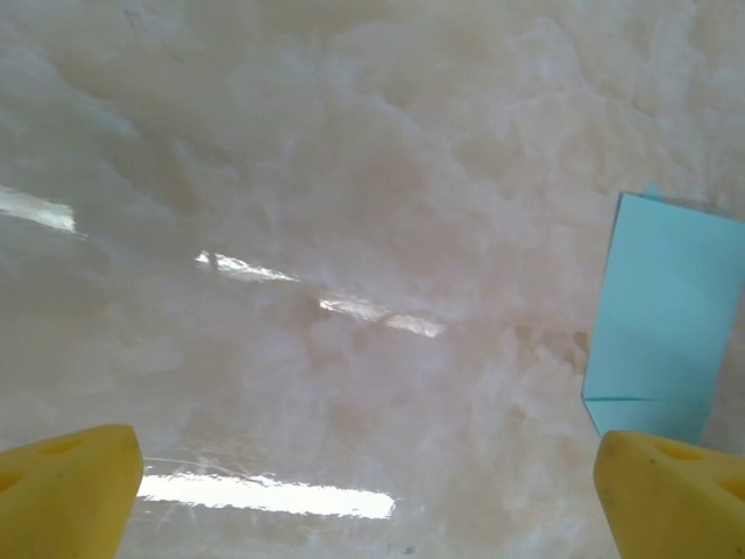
Operator: If I wanted my jaws lined up with the paper at x=671, y=290, how far would I slide sideways, in centimetres?
Robot: 15.9 centimetres to the right.
Operator: Along the approach direction, how far is the paper at x=671, y=290 past the fingertips, in centimetres?
Robot: 14.4 centimetres.
